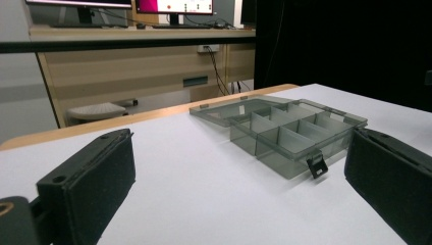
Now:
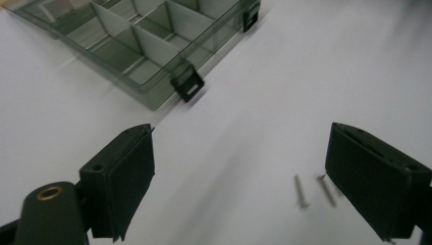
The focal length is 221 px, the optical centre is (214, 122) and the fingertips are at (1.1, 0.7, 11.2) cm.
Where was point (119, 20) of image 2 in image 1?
[268, 123]
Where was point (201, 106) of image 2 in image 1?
[324, 185]
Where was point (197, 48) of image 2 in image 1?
[324, 146]
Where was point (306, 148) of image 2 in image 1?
out of view
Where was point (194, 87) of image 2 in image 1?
[319, 170]
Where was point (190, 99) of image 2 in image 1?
[316, 178]
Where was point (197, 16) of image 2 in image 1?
[321, 130]
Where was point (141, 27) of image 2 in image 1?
[285, 127]
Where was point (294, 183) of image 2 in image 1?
out of view
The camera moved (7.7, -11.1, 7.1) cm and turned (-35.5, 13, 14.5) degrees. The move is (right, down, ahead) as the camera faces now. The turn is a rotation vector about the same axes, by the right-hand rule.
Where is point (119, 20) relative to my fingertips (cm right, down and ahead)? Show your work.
Same point in image 1: (268, 123)
Lens distortion: small
Corrected for the turn = (268, 123) rotated by (35.5, -13, -14.5) degrees = (200, -42)
Disparity in x = 200 - 119 = 81 px
Pixels from centre = 200 - 214 = -14 px
Depth = (focal length * move right - pixels from centre * move ahead) / disparity = (221 * 7.7 - (-14) * 7.1) / 81 = (1701.7 - (-99.4)) / 81 = 1801.1 / 81 = 22.2 cm
Right of the camera ~ -9.7 cm
Down from the camera ~ -10.2 cm
Offset = (right, down, depth) - fingertips = (-9.7, -10.2, 22.2) - (1.1, 0.7, 11.2) = (-10.8, -10.9, 11.0) cm
Would closing now pinch that exact spot? no
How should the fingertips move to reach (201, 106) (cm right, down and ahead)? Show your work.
Same point in image 1: (324, 185)
Lens distortion: small
Corrected for the turn = (324, 185) rotated by (35.5, -13, -14.5) degrees = (264, 22)
Disparity in y = 22 - 106 = -84 px
Pixels from centre = 22 - 122 = -100 px
Depth = (focal length * move down - pixels from centre * move ahead) / disparity = (221 * (-11.1) - (-100) * 7.1) / (-84) = (-2453.1 - (-710)) / (-84) = -1743.1 / (-84) = 20.8 cm
Right of the camera = (x - centre x) * depth / focal length = (201 - 214) * 20.8 / 221 = -1.2 cm
Down from the camera = (y - centre y) * depth / focal length = (106 - 122) * 20.8 / 221 = -1.5 cm
Offset = (right, down, depth) - fingertips = (-1.2, -1.5, 20.8) - (1.1, 0.7, 11.2) = (-2.3, -2.2, 9.6) cm
Would closing now pinch that exact spot? no
